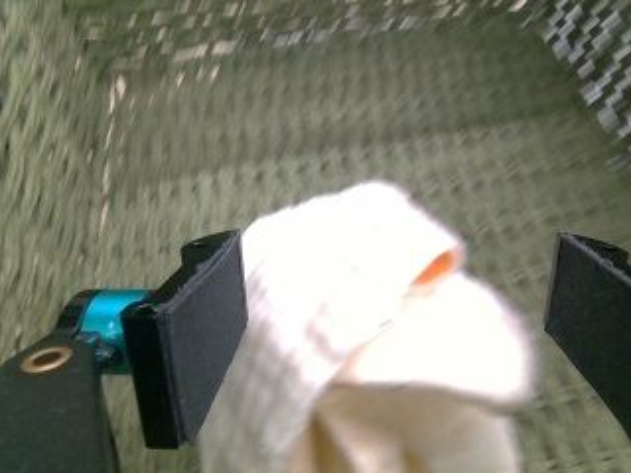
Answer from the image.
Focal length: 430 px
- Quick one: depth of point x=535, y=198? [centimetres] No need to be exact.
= 19
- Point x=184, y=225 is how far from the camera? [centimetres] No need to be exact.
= 20
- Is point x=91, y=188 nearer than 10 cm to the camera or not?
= No.
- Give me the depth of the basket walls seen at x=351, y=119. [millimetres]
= 220
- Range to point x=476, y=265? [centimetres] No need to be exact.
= 18
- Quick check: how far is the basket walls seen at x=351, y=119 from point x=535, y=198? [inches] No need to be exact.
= 4
